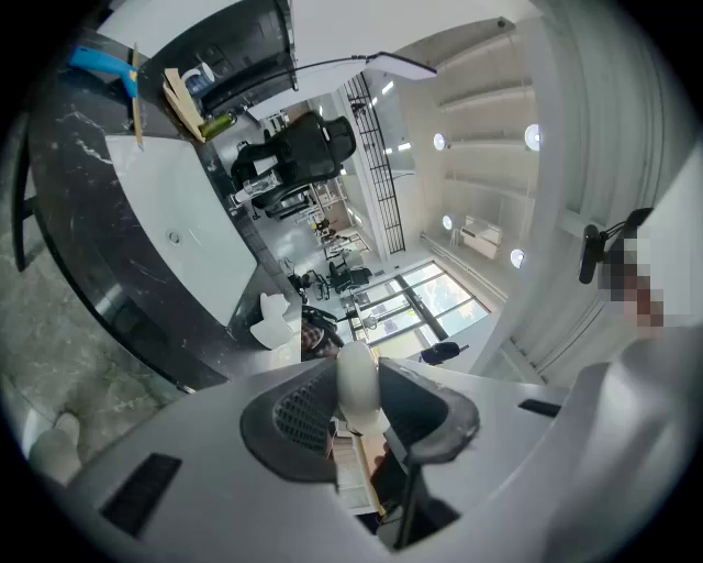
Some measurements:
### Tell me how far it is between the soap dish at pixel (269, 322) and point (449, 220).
That's roughly 623 centimetres.

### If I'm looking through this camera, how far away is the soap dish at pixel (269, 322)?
Roughly 38 centimetres.

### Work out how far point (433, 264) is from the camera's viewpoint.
Depth: 614 centimetres.

